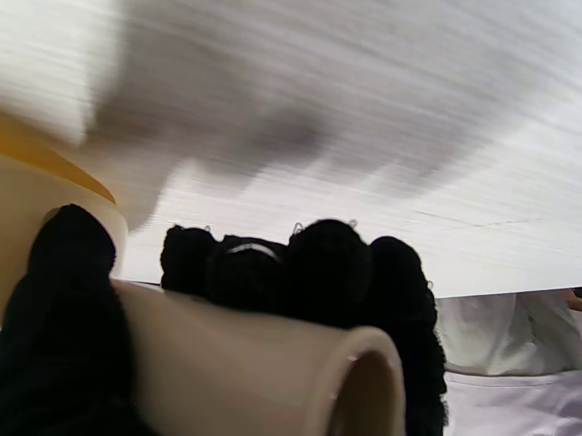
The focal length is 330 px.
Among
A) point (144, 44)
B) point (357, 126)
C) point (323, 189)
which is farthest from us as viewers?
point (323, 189)

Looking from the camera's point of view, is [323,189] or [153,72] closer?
[153,72]

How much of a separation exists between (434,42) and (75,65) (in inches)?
3.02

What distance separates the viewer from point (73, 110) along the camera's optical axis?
0.285 ft

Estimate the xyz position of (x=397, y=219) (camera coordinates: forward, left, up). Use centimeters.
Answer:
(15.6, -4.9, -0.1)

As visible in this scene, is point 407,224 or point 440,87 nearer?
point 440,87

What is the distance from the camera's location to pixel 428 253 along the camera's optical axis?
208 millimetres

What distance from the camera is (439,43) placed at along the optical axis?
0.216 ft

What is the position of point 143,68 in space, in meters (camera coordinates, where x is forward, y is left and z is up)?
(0.074, 0.033, 0.034)

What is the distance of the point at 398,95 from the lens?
7.9cm

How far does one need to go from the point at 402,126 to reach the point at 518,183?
5.8cm

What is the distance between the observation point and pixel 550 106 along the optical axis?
0.269ft

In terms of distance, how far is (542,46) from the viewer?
0.066 m

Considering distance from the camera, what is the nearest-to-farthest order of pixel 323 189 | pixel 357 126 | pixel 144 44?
pixel 144 44, pixel 357 126, pixel 323 189

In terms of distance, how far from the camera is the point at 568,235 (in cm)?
16.7

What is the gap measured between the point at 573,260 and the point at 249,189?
8.23 inches

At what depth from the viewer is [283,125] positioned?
0.092m

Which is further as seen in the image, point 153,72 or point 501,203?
point 501,203

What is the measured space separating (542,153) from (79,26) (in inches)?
4.81

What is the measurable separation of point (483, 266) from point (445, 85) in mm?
195

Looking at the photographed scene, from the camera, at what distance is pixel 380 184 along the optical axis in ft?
0.406

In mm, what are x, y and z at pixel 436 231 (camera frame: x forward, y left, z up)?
(169, -72, -7)

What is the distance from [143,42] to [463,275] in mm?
266
